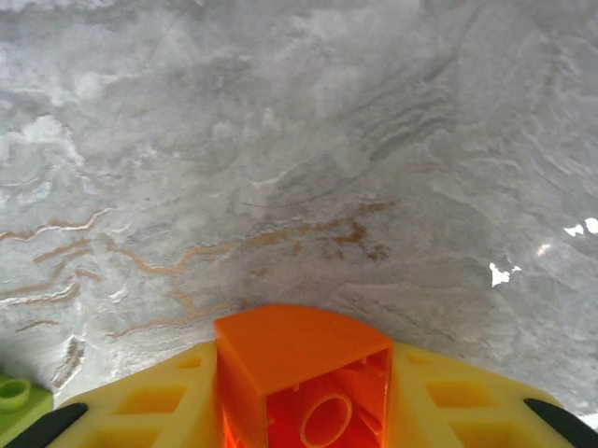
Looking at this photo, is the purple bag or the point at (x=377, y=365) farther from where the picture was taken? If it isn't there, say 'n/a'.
n/a

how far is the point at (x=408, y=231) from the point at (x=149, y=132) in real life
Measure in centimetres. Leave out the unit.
6.7

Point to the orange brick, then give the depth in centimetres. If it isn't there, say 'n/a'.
(x=304, y=369), 7.3 cm

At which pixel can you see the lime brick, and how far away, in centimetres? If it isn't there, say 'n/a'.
(x=14, y=400), 11.3 cm

